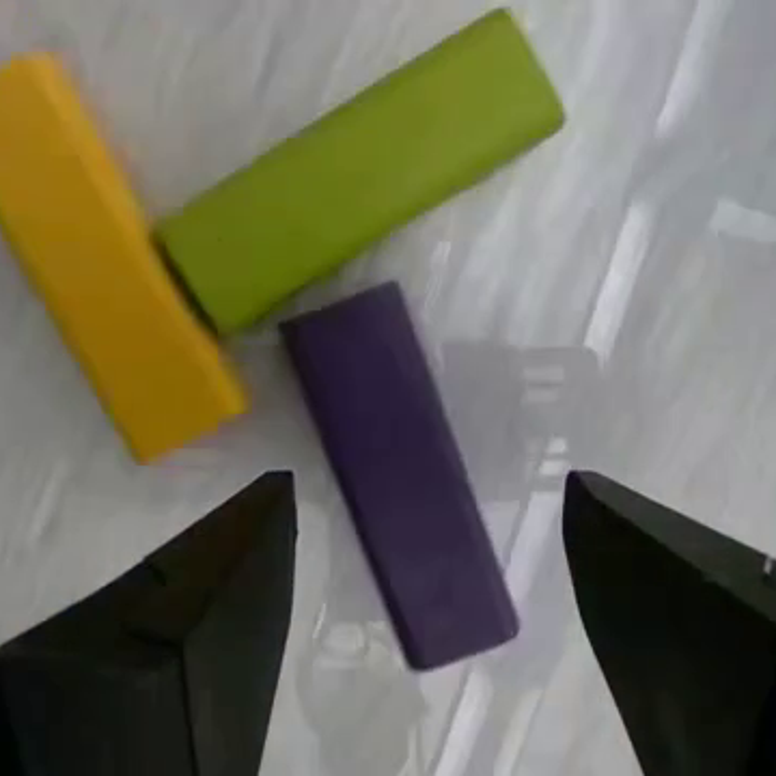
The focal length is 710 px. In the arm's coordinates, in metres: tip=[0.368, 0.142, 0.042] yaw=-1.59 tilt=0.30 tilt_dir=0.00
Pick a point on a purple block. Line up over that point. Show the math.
Purple block: pixel (399, 475)
Where the gripper would land: (409, 479)
Offset right in the picture: about -0.002 m
Offset up in the picture: about 0.000 m
Picture right, in the arm's axes = (cos(yaw), sin(yaw)) = (cos(-1.59), sin(-1.59)) = (-0.019, -1.000)
Picture up, in the arm's axes = (-sin(yaw), cos(yaw)) = (1.000, -0.019)
Move = offset right * picture right + offset up * picture up = -0.002 * (-0.019, -1.000) + 0.000 * (1.000, -0.019) = (0.000, 0.002) m
New position = tip + move = (0.368, 0.142) + (0.000, 0.002) = (0.368, 0.144) m
Length of the move = sqrt(0.000^2 + 0.002^2) = 0.002 m
Lined up before moving (within 0.02 m)? 0.002 < 0.02, so yes
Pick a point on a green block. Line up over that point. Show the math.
Green block: pixel (356, 160)
Where the gripper would land: (409, 479)
Offset right in the picture: about -0.011 m
Offset up in the picture: about 0.059 m
Picture right, in the arm's axes = (cos(yaw), sin(yaw)) = (cos(-1.59), sin(-1.59)) = (-0.019, -1.000)
Picture up, in the arm's axes = (-sin(yaw), cos(yaw)) = (1.000, -0.019)
Move = offset right * picture right + offset up * picture up = -0.011 * (-0.019, -1.000) + 0.059 * (1.000, -0.019) = (0.059, 0.010) m
New position = tip + move = (0.368, 0.142) + (0.059, 0.010) = (0.427, 0.152) m
Length of the move = sqrt(0.059^2 + 0.010^2) = 0.060 m
Lined up before moving (within 0.02 m)? 0.060 >= 0.02, so no
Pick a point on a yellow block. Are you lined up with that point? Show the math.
Yellow block: pixel (87, 246)
Where the gripper would land: (409, 479)
Offset right in the picture: about -0.060 m
Offset up in the picture: about 0.043 m
Picture right, in the arm's axes = (cos(yaw), sin(yaw)) = (cos(-1.59), sin(-1.59)) = (-0.019, -1.000)
Picture up, in the arm's axes = (-sin(yaw), cos(yaw)) = (1.000, -0.019)
Move = offset right * picture right + offset up * picture up = -0.060 * (-0.019, -1.000) + 0.043 * (1.000, -0.019) = (0.044, 0.059) m
New position = tip + move = (0.368, 0.142) + (0.044, 0.059) = (0.412, 0.201) m
Length of the move = sqrt(0.044^2 + 0.059^2) = 0.074 m
Lined up (within 0.02 m)? 0.074 >= 0.02, so no
